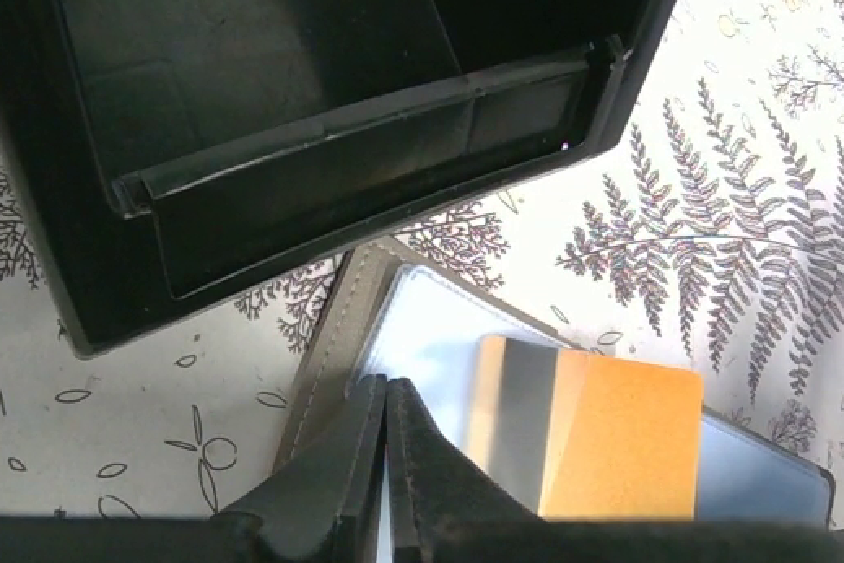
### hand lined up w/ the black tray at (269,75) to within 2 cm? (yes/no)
no

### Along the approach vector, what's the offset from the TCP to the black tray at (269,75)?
I'd say 2.2 in.

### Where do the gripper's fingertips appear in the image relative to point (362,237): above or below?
The gripper's fingertips appear below point (362,237) in the image.

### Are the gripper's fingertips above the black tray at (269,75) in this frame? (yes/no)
No.

